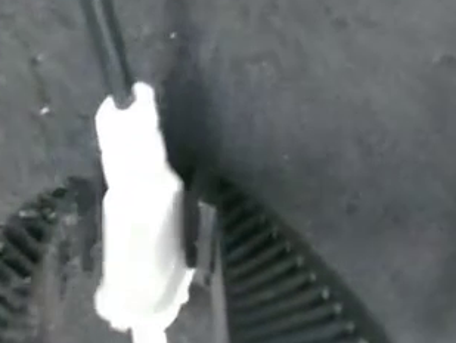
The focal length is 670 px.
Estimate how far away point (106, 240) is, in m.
0.120
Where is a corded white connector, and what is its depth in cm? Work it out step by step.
Location: (146, 275)
Edges: (104, 219), (182, 220)
Size in pixels = √((182 - 104)² + (220 - 219)²) = 78 px
True size ≈ 1.4 cm
Distance = focal length × true size / size in pixels = 670 × 1.4 / 78 = 12.0 cm
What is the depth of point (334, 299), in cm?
9.6
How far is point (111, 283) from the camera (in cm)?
12.3
